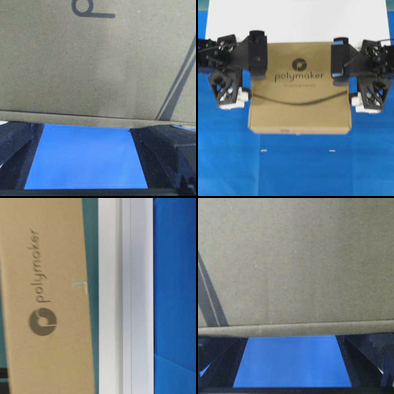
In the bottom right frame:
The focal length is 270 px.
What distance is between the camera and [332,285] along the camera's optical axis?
0.311ft

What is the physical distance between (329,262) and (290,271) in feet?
0.045

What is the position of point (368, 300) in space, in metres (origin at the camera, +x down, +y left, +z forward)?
(0.002, -0.027, 0.098)

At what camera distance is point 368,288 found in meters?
0.096

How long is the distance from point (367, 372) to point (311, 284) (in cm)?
5.5

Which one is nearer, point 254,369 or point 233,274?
point 233,274

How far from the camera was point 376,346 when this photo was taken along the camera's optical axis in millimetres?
97

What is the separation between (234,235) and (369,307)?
5.5cm

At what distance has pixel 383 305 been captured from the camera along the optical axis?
99 mm

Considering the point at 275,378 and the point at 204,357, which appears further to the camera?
the point at 275,378

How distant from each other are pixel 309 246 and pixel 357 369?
68 millimetres

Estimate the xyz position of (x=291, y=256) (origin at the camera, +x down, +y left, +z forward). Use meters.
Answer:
(-0.013, 0.001, 0.090)

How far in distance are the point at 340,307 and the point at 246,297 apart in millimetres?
35

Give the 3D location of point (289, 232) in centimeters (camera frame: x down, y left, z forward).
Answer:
(-2.1, 0.2, 8.7)

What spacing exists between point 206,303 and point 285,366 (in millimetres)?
293

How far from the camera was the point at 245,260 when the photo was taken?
0.090 m

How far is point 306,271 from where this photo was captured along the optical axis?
9.3 centimetres

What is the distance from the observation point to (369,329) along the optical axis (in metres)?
0.101

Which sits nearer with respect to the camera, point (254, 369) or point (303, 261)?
point (303, 261)

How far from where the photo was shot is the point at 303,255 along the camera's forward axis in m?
0.090

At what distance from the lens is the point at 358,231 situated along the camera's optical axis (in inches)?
3.44
